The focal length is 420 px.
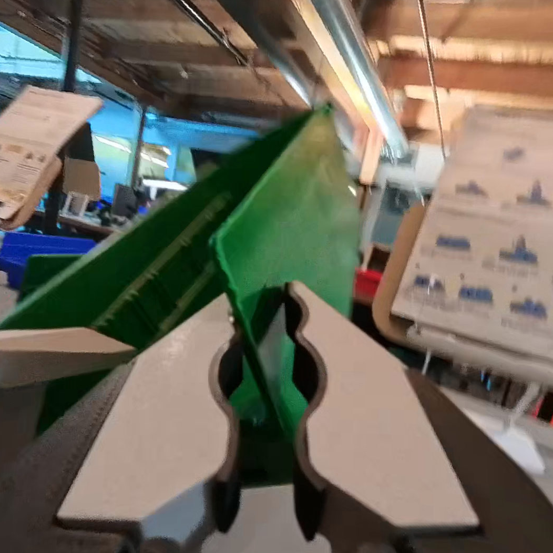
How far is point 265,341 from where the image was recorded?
0.126 m

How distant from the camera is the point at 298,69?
4618 mm

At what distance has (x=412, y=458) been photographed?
71mm

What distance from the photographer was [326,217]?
21.6 cm

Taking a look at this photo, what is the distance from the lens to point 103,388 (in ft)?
0.279

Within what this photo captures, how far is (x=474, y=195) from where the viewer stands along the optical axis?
2.243 ft

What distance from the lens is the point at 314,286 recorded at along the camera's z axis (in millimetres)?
175

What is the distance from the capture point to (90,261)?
218 millimetres
